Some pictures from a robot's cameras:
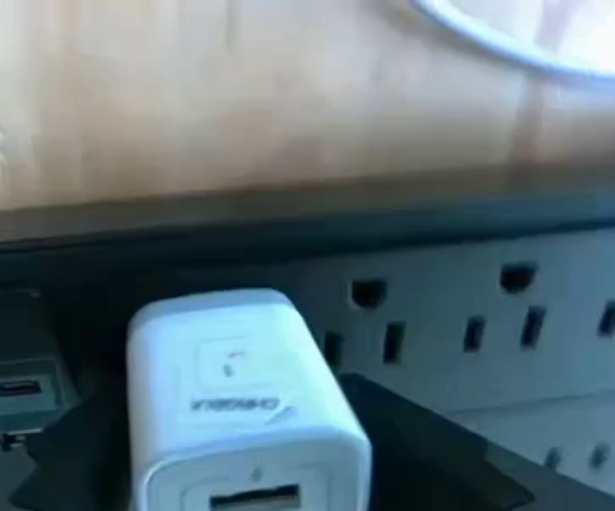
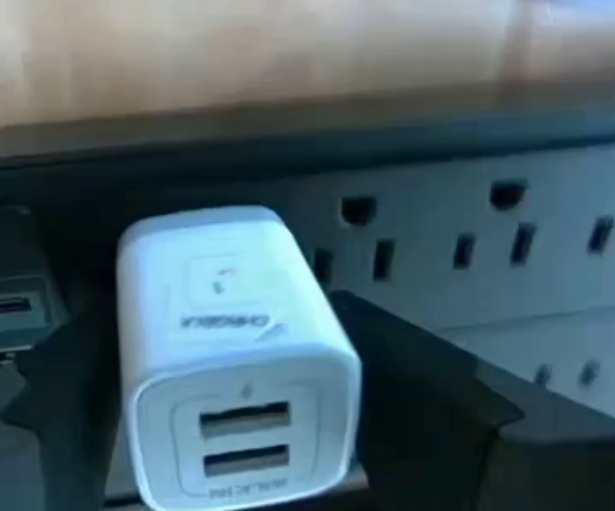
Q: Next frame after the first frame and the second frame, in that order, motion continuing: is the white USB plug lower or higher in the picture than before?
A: higher
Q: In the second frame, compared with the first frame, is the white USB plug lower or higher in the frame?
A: higher
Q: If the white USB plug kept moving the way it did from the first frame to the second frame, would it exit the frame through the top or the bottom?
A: the top
